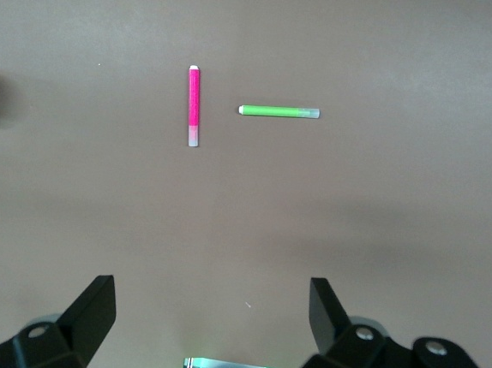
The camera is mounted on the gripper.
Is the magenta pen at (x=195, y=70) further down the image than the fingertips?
no

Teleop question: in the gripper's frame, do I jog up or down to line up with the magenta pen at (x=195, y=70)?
up

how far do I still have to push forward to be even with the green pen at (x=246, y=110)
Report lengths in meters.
0.403 m

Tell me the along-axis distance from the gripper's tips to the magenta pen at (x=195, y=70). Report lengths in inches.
15.9 in

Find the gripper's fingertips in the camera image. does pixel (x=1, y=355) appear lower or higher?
lower

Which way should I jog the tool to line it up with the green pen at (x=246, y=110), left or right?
right

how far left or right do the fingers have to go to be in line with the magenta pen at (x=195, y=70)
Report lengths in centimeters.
left: 5.6 cm

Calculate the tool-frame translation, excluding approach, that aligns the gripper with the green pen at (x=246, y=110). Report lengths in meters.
right: 0.029 m, then up: 0.105 m

